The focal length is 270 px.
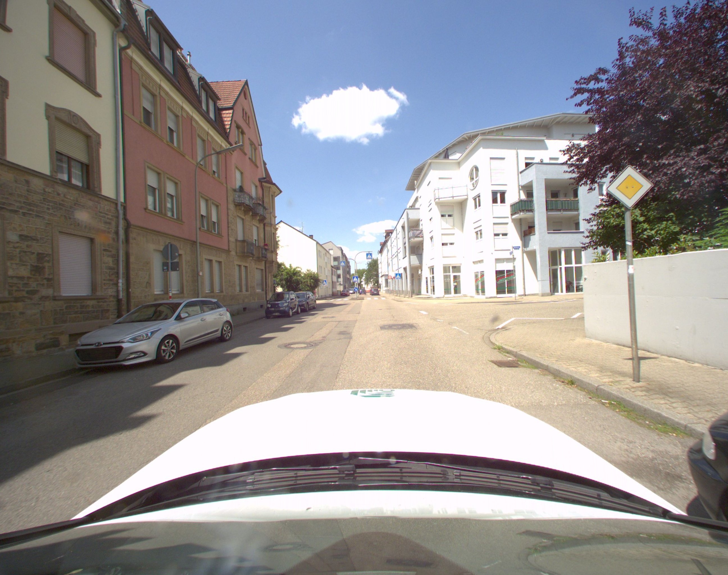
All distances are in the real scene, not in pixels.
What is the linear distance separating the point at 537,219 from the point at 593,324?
18736mm

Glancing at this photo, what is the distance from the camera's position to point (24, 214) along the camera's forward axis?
6952 mm

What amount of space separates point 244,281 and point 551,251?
24.8 m

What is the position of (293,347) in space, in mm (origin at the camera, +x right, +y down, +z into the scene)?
(-1980, 1599, 7160)

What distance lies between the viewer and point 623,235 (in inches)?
268

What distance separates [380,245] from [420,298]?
48917mm

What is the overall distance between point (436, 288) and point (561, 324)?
18677mm

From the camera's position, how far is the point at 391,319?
12.4 metres

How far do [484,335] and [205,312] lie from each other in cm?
827

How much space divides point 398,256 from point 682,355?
3719 cm

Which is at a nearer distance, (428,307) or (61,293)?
(61,293)

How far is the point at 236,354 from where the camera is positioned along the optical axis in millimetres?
6677

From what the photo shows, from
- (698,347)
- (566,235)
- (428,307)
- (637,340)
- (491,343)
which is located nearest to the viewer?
(698,347)

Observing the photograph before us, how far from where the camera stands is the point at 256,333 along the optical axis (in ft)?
33.6

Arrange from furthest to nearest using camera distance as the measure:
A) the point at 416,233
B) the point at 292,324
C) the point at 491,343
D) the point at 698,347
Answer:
the point at 416,233 → the point at 292,324 → the point at 491,343 → the point at 698,347

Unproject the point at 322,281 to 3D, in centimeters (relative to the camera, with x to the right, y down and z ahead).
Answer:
(-757, -76, 4383)

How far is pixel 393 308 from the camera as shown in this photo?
18705 millimetres

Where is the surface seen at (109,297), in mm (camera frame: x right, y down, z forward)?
(-8710, 387, 9152)

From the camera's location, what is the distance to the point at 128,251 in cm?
983

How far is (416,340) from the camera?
293 inches

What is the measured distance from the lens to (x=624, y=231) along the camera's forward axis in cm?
674

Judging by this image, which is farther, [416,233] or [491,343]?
[416,233]

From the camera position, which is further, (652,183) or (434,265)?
(434,265)
